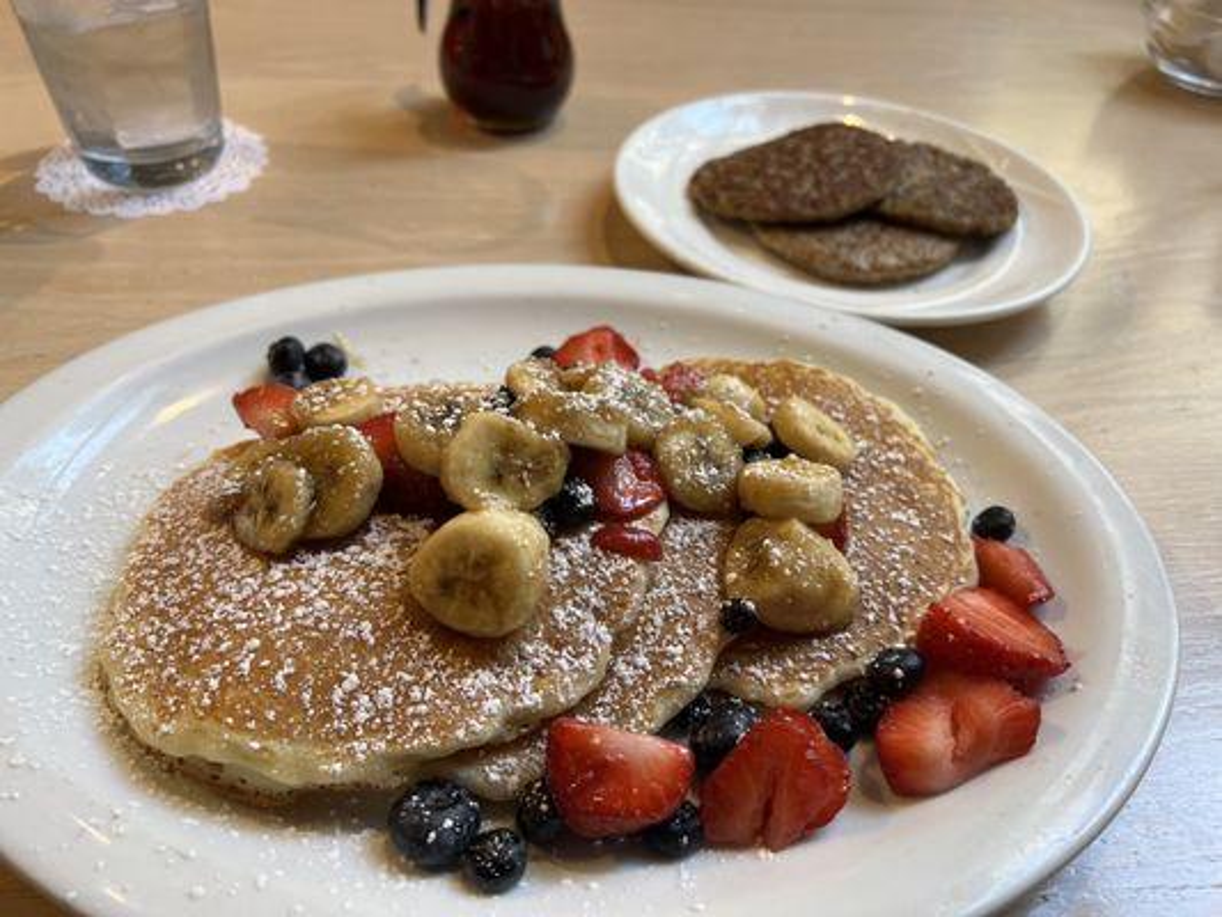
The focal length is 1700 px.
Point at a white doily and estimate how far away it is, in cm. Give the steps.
Position in the image: (161, 200)
Opposite edges: (40, 191), (267, 163)
Span in the image = √((267 − 40)² + (191 − 163)²) = 229 px
Real span ≈ 8.5 cm
Depth = focal length × real span ÷ span in the image = 1700 × 8.5 ÷ 229 = 63.1 cm
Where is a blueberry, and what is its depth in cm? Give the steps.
Position in the image: (434, 824)
Opposite edges: (402, 853), (468, 794)
Span in the image = √((468 − 402)² + (853 − 794)²) = 89 px
Real span ≈ 1.9 cm
Depth = focal length × real span ÷ span in the image = 1700 × 1.9 ÷ 89 = 36.3 cm
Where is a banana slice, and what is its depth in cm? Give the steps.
Position in the image: (482, 571)
Opposite edges: (416, 599), (546, 544)
Span in the image = √((546 − 416)² + (599 − 544)²) = 141 px
Real span ≈ 3.3 cm
Depth = focal length × real span ÷ span in the image = 1700 × 3.3 ÷ 141 = 39.8 cm
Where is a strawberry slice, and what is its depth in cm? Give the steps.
Position in the image: (952, 732)
Opposite edges: (879, 759), (1035, 702)
Span in the image = √((1035 − 879)² + (759 − 702)²) = 166 px
Real span ≈ 3.8 cm
Depth = focal length × real span ÷ span in the image = 1700 × 3.8 ÷ 166 = 38.9 cm
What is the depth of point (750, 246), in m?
0.615
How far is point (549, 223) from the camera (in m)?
0.634
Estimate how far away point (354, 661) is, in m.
0.391
